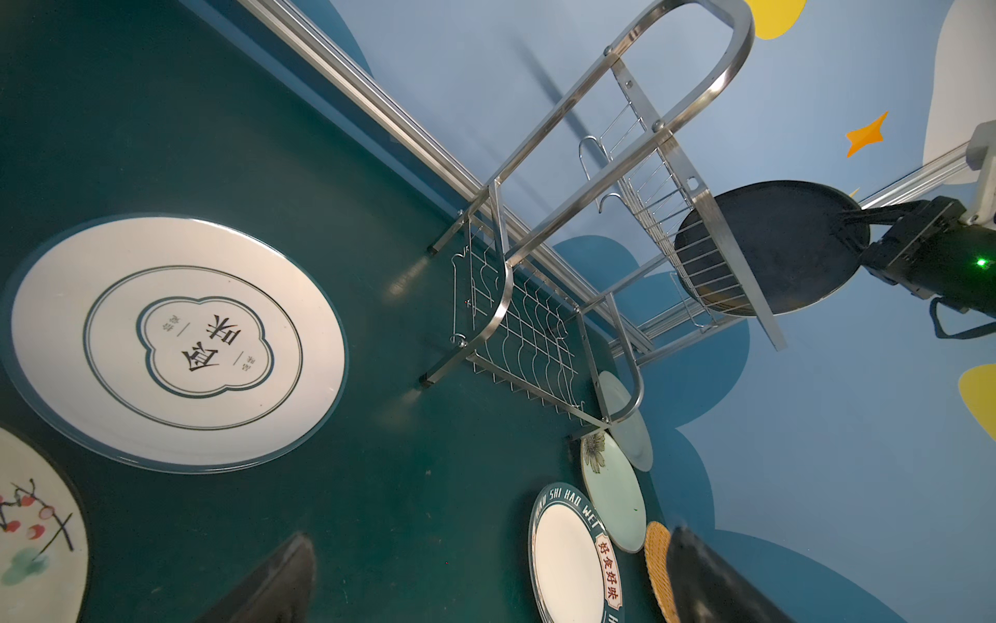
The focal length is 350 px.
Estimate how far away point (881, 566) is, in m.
0.554
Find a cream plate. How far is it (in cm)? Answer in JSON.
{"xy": [178, 347], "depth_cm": 25.0}
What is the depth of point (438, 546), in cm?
33.5
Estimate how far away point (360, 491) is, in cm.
30.5
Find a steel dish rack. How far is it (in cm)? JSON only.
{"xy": [520, 334], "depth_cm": 60.6}
